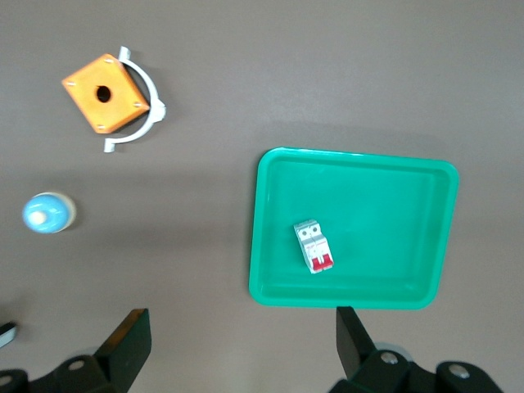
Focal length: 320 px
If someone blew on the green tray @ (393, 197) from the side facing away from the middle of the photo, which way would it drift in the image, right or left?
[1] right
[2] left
2

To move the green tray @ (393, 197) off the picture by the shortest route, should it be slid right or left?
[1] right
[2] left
1

